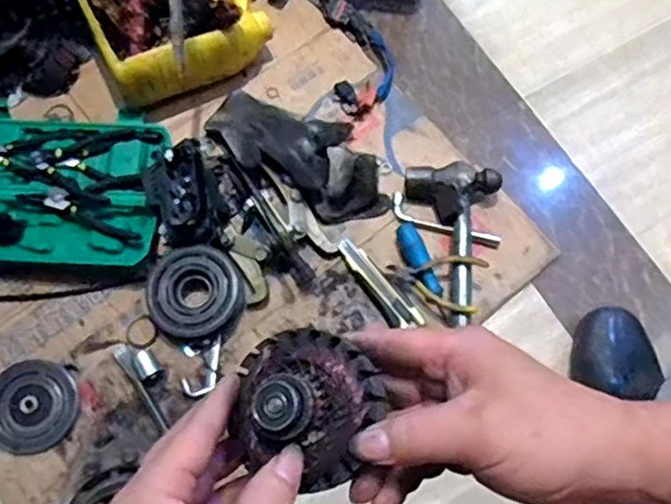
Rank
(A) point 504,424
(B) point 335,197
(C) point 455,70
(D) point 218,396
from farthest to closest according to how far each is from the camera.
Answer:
(C) point 455,70 → (B) point 335,197 → (D) point 218,396 → (A) point 504,424

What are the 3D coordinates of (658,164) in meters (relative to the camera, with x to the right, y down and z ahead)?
(0.442, -0.120, 0.879)

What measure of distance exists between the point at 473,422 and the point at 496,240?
0.568 m

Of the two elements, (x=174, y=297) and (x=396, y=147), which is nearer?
(x=174, y=297)

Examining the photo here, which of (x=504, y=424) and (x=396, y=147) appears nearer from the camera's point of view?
(x=504, y=424)

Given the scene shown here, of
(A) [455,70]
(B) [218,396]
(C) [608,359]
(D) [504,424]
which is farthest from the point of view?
(A) [455,70]

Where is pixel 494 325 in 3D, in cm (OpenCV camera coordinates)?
(20.0, 9.2, 80.8)

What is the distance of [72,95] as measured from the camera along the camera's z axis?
907 mm

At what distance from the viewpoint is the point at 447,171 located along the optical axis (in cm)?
81.8

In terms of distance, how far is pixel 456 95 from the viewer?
90.9 cm

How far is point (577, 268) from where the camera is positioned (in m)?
0.825

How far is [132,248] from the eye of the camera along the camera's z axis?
800mm

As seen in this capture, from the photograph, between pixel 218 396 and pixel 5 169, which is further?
pixel 5 169

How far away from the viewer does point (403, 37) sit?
944 millimetres

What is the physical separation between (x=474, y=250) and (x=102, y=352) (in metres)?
0.477

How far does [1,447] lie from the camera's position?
738mm

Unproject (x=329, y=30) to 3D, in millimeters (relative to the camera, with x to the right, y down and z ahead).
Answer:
(-8, -323, 937)

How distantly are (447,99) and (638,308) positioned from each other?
14.83 inches

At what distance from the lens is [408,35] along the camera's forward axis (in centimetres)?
94.7

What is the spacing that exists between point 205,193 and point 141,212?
105 millimetres

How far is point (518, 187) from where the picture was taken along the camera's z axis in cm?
85.7

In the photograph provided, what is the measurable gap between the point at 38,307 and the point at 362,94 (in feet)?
1.653

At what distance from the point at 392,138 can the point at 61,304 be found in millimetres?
481
